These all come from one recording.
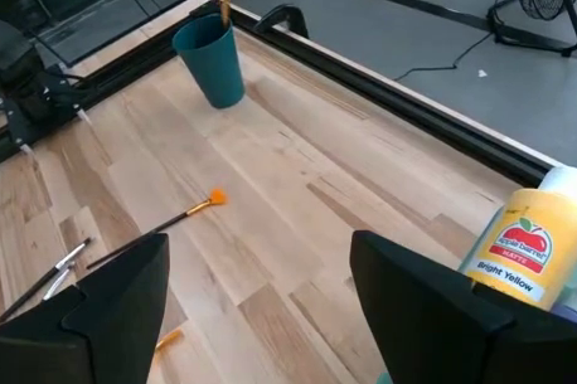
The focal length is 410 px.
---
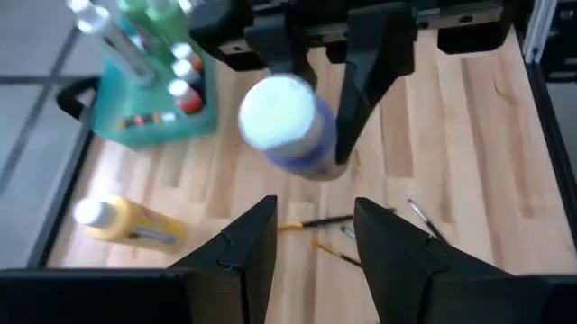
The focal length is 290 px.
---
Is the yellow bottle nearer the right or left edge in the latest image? left
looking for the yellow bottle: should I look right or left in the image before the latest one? right
